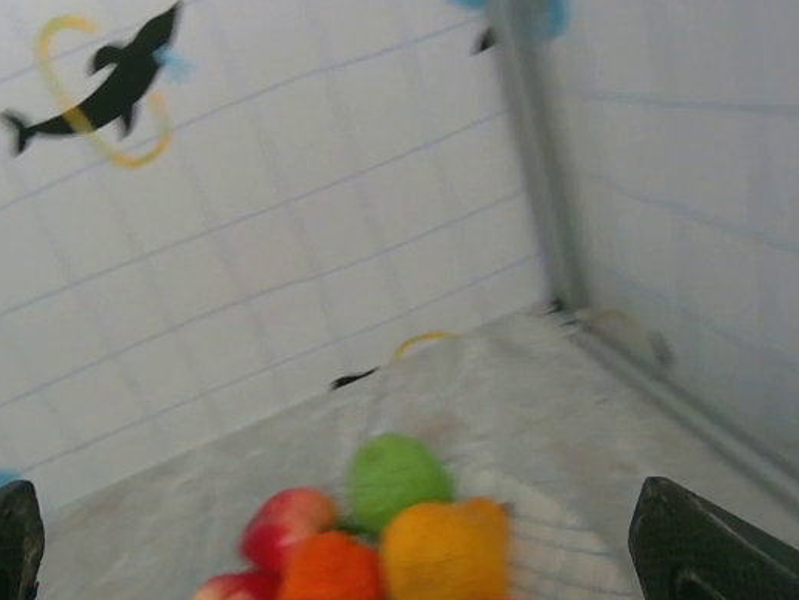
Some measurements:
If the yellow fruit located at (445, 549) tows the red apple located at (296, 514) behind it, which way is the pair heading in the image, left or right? right
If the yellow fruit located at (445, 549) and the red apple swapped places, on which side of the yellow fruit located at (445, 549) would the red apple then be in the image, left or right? right
